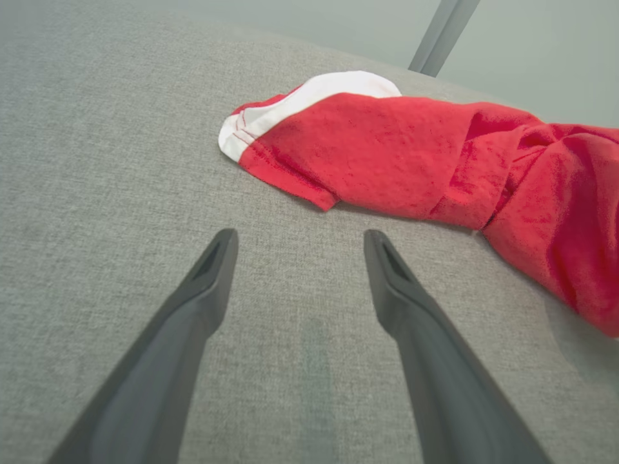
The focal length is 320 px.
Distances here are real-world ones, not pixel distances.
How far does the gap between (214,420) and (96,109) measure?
7.14 inches

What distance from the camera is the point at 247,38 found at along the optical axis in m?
0.299

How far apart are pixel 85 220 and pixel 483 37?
790mm

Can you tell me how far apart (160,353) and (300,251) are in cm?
9.6

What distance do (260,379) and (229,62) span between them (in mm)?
243

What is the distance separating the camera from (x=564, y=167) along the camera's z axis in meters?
0.175

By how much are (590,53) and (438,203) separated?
0.817 meters

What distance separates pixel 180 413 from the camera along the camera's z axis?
2.57 inches

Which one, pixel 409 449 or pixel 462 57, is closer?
pixel 409 449

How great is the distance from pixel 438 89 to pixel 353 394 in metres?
0.334

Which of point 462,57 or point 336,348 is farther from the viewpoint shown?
point 462,57

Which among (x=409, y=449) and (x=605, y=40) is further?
(x=605, y=40)

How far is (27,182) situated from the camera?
0.443 ft

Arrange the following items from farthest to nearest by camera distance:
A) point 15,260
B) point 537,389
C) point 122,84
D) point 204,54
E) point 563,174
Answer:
point 204,54
point 122,84
point 563,174
point 537,389
point 15,260

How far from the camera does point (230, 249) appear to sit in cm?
9.6

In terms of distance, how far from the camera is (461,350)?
6.5cm

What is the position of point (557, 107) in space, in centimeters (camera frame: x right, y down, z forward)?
(60.0, -30.1, 76.4)

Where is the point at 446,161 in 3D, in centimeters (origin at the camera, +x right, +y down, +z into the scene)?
(7.5, -3.9, 17.4)

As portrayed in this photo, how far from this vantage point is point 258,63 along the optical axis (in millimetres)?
264

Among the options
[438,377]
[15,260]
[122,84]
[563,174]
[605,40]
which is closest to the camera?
[438,377]

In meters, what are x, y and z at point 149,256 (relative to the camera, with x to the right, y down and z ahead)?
(-0.070, 0.011, 0.132)

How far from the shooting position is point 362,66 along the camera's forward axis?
0.331 m

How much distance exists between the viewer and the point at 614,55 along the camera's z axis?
0.672 metres
